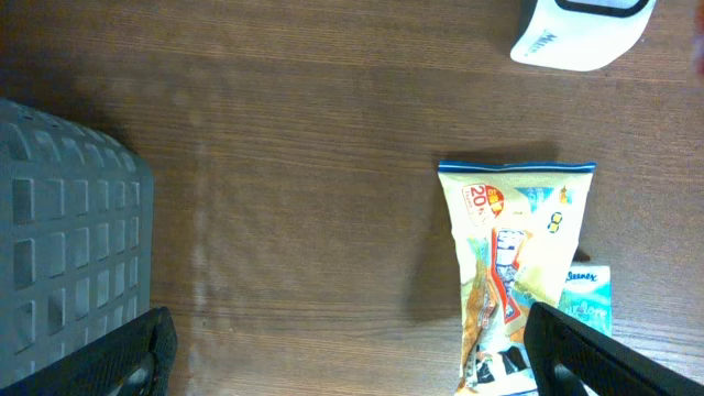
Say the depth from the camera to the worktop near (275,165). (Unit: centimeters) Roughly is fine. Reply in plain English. The depth is 37cm.
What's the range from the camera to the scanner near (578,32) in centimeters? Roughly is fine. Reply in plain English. Somewhere near 29cm.
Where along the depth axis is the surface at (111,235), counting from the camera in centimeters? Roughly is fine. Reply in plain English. 29cm, roughly.
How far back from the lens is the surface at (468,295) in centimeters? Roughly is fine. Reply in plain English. I'd estimate 34cm.
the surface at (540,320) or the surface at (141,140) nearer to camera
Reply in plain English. Closer: the surface at (540,320)
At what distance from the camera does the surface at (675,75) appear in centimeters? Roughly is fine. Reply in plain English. The surface at (675,75) sits about 35cm away.
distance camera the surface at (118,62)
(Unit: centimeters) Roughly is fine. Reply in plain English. It's roughly 37cm from the lens.
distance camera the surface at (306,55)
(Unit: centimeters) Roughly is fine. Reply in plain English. Around 36cm.
